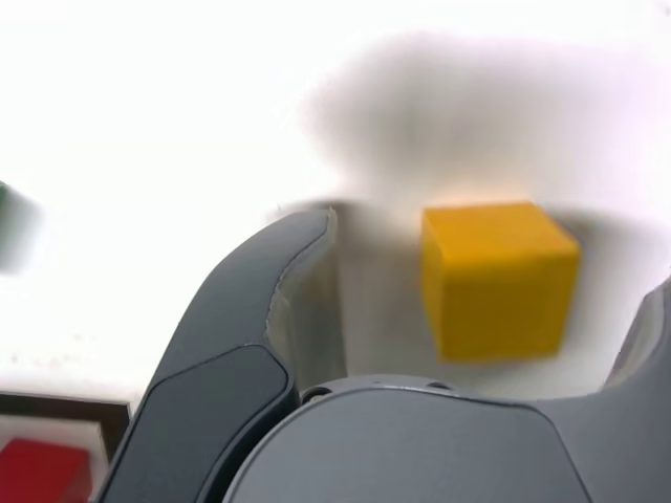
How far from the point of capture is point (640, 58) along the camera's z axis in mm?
128

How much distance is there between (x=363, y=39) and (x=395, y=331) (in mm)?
116

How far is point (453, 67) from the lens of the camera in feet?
0.43

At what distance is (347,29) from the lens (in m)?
0.13

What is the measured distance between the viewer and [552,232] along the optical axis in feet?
0.42

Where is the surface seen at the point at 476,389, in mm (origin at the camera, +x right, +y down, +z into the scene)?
(70, 66, 196)

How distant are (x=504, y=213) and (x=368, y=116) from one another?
0.06m

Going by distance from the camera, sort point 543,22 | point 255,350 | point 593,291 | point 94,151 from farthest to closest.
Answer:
point 593,291 > point 94,151 > point 543,22 > point 255,350

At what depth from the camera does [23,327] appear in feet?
0.60

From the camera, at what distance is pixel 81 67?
0.13m

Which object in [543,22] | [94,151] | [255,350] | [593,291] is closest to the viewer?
[255,350]

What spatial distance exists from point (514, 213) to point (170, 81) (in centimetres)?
12.5

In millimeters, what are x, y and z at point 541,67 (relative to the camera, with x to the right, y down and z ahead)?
(67, -59, 130)

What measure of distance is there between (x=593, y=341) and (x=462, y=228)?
9.9 cm

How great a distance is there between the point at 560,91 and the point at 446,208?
2.07 inches

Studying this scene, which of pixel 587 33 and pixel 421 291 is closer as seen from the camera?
pixel 587 33

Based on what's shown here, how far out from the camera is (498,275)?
0.12 metres

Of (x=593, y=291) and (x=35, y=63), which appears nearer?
(x=35, y=63)

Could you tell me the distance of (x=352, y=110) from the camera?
0.14 m

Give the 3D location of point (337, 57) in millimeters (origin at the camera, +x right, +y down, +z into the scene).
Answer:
(2, -62, 130)

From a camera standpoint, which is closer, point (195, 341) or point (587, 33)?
point (195, 341)

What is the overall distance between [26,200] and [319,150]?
11.4cm

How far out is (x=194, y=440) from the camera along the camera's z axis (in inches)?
2.43
